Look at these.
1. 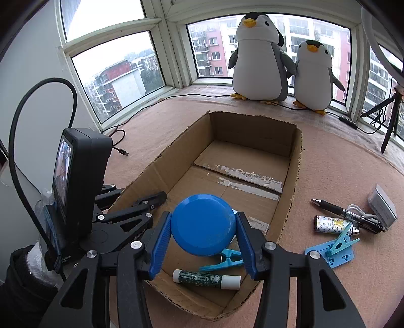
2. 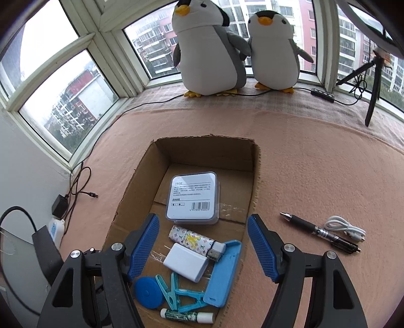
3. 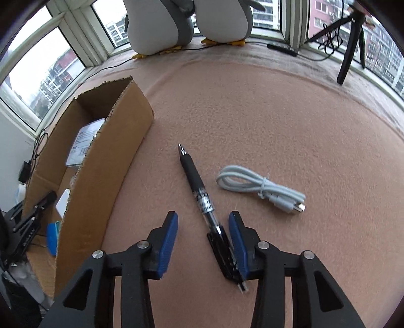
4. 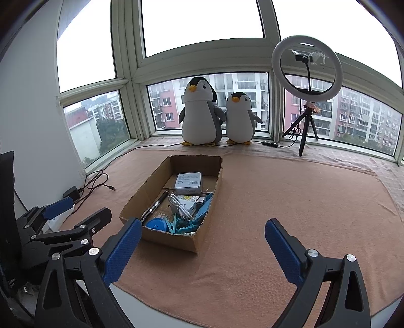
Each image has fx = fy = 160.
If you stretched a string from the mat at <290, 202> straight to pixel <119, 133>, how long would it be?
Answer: About 85.9 centimeters apart.
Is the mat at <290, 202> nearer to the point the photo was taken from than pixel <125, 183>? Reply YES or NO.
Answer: YES
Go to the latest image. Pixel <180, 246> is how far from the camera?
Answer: 24.9 centimeters.
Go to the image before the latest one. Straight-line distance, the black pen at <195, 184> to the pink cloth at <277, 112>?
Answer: I'd say 12.7 centimeters.
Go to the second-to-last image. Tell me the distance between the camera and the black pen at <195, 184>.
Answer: It's 13.5 centimeters away.
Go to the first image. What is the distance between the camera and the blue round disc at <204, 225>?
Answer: The camera is 10.5 centimeters from the blue round disc at <204, 225>.
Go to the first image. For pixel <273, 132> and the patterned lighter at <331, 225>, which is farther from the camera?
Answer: Pixel <273, 132>, I'd say.
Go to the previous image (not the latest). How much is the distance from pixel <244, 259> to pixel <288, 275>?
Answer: About 2.8 centimeters.
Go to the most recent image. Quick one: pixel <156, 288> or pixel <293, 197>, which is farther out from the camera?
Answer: Pixel <293, 197>, by depth.
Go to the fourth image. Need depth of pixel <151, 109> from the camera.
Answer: 81.9 centimeters, roughly.
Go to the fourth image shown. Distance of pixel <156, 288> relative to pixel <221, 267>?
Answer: approx 12.0 centimeters
